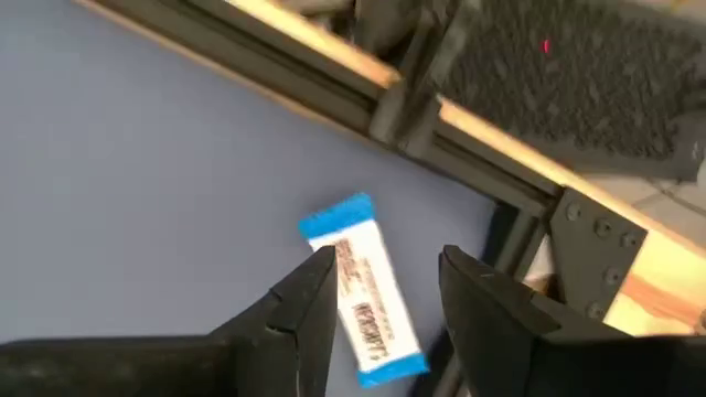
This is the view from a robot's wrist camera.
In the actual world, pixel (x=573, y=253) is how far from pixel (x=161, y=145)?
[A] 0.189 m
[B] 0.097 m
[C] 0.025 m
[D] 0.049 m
[A]
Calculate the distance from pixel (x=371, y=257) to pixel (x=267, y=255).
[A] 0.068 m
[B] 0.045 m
[B]
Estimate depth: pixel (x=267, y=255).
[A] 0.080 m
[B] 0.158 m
[B]
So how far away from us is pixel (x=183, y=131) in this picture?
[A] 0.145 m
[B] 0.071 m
[A]
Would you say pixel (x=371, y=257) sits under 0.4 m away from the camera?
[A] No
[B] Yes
[B]
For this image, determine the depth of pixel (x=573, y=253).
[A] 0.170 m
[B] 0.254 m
[A]
